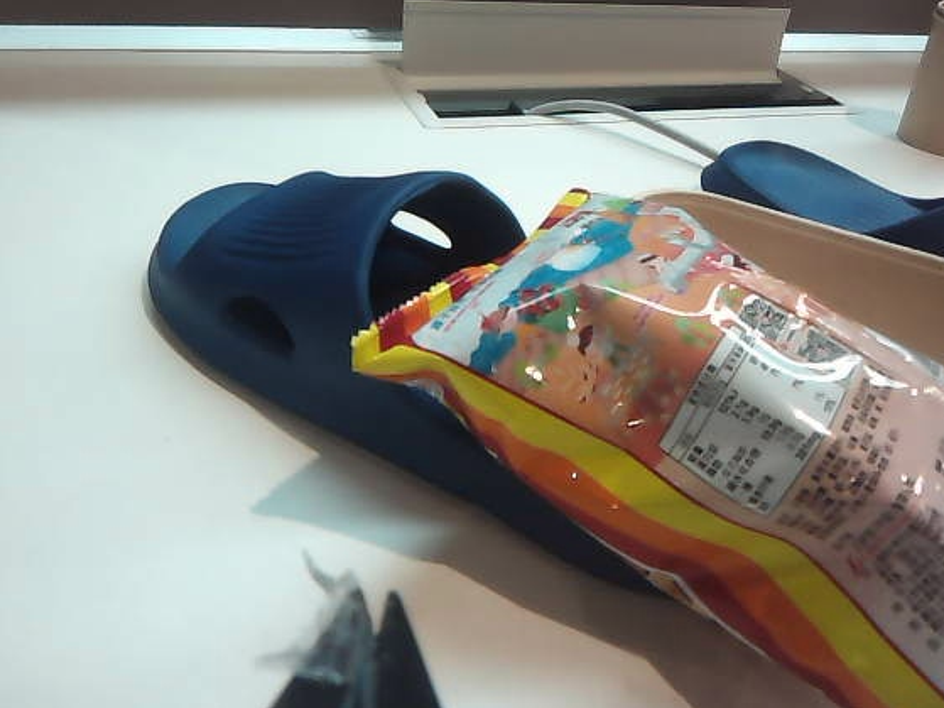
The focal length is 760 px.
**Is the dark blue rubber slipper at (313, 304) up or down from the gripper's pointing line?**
down

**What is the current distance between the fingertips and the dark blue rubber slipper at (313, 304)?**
180 mm

